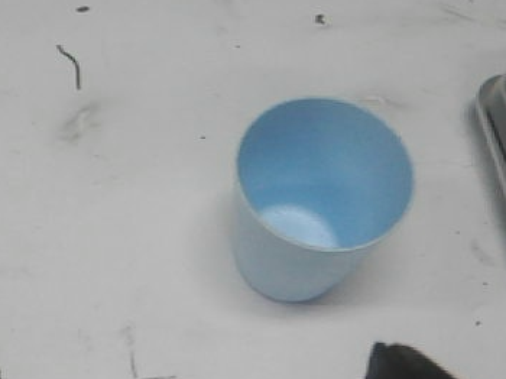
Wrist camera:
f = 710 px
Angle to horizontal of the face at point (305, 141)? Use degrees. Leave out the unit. 81
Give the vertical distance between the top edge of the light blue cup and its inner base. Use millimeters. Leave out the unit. 76
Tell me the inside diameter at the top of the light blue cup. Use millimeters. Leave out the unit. 73
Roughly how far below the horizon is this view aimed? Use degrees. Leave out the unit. 58
